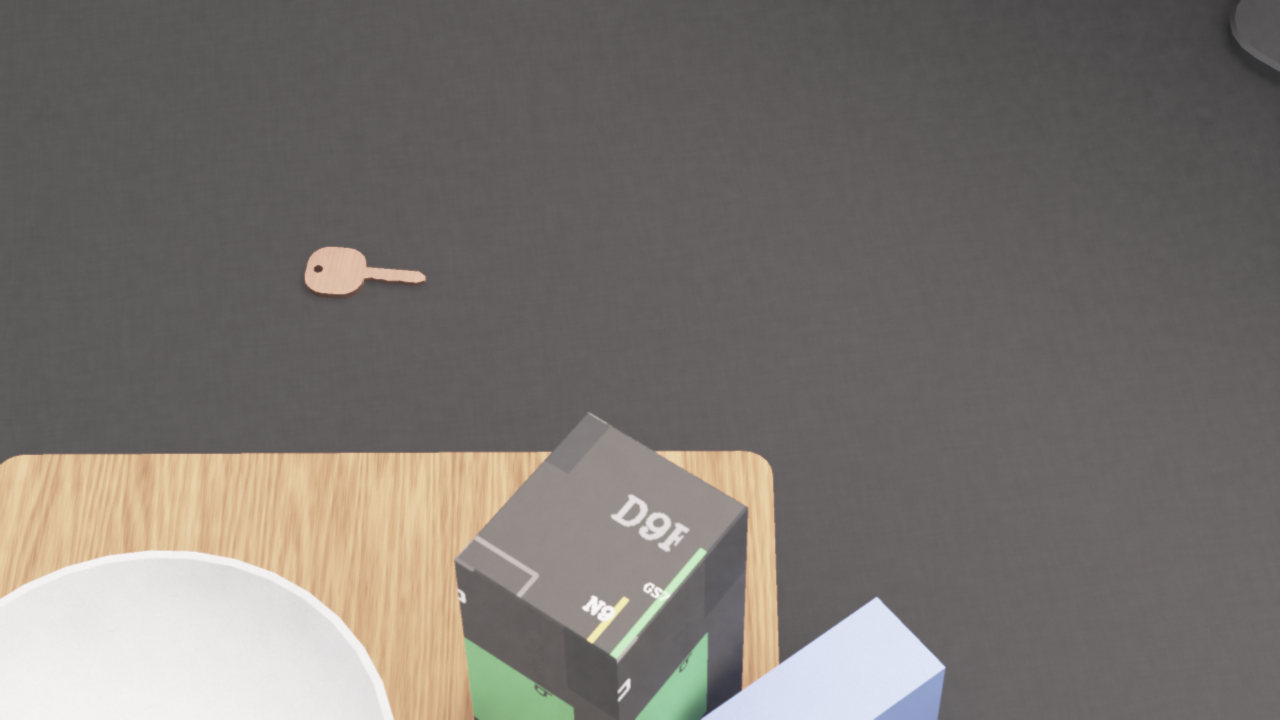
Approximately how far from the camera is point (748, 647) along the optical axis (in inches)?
39.07

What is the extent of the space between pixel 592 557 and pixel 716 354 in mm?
226

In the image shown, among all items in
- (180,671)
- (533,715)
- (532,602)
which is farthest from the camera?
(180,671)

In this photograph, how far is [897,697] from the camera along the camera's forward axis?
918 millimetres

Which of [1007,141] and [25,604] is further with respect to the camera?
[1007,141]

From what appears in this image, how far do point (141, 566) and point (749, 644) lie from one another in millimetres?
222

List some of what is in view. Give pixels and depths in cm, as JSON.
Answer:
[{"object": "key", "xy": [349, 273], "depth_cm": 109.7}]

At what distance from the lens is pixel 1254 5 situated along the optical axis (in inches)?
46.06

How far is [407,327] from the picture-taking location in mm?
1084

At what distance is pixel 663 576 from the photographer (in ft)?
2.812

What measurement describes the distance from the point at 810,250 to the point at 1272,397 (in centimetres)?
19.3

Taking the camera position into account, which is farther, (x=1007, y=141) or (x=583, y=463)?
(x=1007, y=141)

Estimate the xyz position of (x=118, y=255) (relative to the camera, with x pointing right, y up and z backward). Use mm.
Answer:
(-213, 43, -1108)

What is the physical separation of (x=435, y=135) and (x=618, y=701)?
0.359 meters

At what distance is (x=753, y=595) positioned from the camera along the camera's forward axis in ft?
3.299

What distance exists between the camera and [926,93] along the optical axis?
3.790ft

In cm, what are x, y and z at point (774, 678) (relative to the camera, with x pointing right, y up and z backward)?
(4.6, -10.8, -92.3)

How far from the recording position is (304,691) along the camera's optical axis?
0.965 metres
